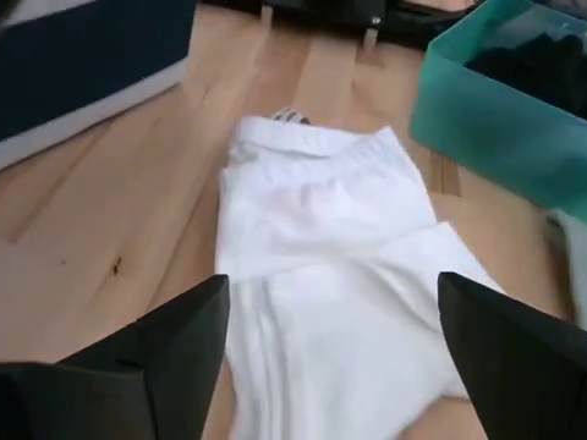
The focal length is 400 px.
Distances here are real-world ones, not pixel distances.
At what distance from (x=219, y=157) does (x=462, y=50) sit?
0.756 ft

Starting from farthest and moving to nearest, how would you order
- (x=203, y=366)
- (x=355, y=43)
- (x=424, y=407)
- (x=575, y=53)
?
(x=355, y=43)
(x=575, y=53)
(x=424, y=407)
(x=203, y=366)

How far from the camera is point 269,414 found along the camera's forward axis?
0.509 ft

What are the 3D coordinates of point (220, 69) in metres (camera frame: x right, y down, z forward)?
(-0.061, -0.127, 0.334)

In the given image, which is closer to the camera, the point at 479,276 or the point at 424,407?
the point at 424,407

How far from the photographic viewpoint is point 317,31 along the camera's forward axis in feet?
1.33

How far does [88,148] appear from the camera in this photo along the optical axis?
0.25 meters

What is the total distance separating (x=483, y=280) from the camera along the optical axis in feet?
0.71

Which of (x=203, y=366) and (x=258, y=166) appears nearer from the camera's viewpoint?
(x=203, y=366)

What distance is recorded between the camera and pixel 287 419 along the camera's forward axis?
0.15 meters

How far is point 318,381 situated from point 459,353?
8.6cm

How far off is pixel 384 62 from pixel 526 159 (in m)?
0.18

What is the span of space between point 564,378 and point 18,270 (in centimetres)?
21.8

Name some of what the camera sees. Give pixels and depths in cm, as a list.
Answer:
- green tray (546,135): 24.6 cm
- black cloth (557,67): 30.2 cm

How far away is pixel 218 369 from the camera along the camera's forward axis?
0.307 feet

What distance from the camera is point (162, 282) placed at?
0.650 ft

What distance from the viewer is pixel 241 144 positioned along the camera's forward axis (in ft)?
0.85

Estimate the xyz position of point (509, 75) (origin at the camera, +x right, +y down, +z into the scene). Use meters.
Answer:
(0.176, -0.118, 0.318)
